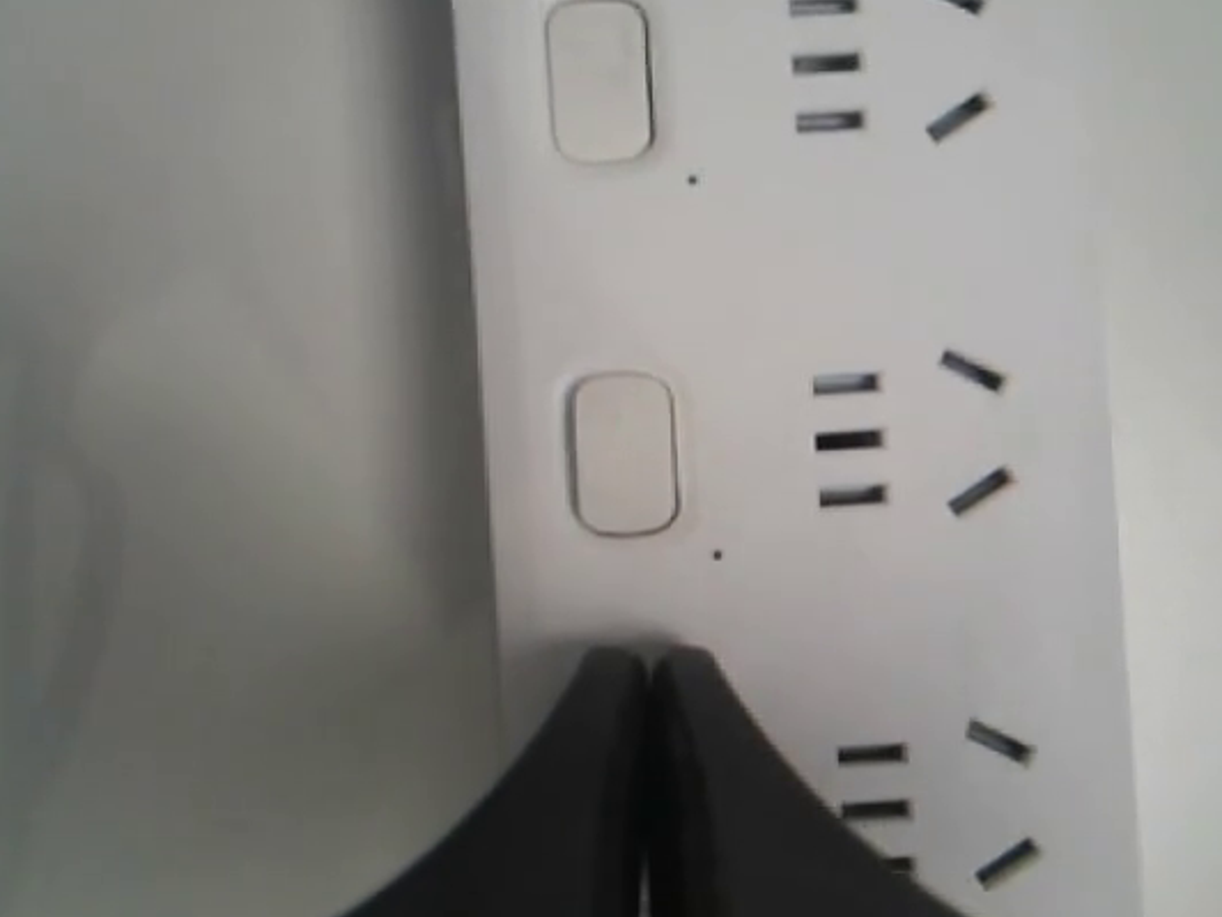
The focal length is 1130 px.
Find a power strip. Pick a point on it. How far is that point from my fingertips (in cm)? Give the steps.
Where the fingertips would meet: at (646, 794), depth ≈ 12.0 cm
Power strip: at (784, 203), depth ≈ 12.4 cm
Ahead = object depth − fingertip depth = 12.4 − 12.0 = 0.4 cm
Right of the fingertips ≈ 1.5 cm
Down from the fingertips ≈ -6.4 cm
Total distance = √(ahead² + right² + down²) = √(0.4² + 1.5² + (-6.4)²) = 6.6 cm
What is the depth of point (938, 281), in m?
0.125
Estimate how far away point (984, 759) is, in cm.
12.5
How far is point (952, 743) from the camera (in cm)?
12.5
